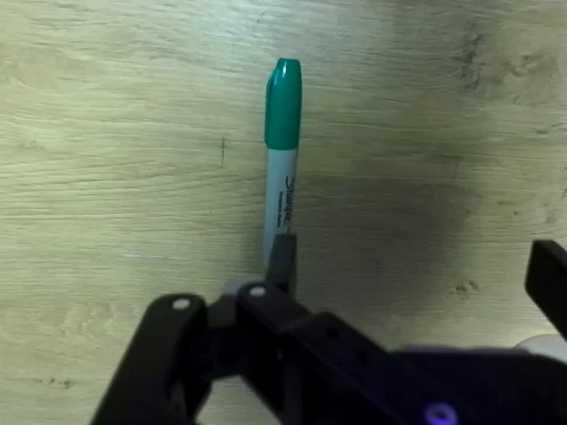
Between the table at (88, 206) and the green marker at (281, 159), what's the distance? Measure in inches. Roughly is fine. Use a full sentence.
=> The distance separating the table at (88, 206) and the green marker at (281, 159) is roughly 5in.
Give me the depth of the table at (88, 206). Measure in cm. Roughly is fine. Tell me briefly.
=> The camera is separated from the table at (88, 206) by 29cm.
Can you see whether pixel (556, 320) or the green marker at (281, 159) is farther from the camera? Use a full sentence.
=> Comparing how far pixel (556, 320) and the green marker at (281, 159) are from the camera, the farther is the green marker at (281, 159).
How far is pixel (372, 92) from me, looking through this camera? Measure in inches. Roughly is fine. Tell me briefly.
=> Along the camera's viewing axis, pixel (372, 92) is 10in out.
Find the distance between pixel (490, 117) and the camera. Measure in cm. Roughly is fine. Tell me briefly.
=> The camera sees pixel (490, 117) at a depth of 27cm.
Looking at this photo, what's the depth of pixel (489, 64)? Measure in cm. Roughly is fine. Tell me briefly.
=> Looking through the camera, pixel (489, 64) is about 26cm away.
